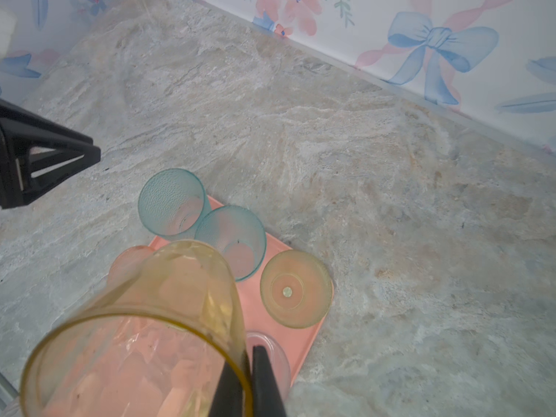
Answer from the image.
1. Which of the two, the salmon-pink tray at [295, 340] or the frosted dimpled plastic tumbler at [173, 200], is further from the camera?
The more distant is the salmon-pink tray.
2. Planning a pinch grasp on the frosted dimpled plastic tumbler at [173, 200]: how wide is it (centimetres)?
About 8.0 centimetres, judging by the image.
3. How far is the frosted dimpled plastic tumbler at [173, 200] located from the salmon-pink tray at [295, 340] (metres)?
The distance is about 0.238 metres.
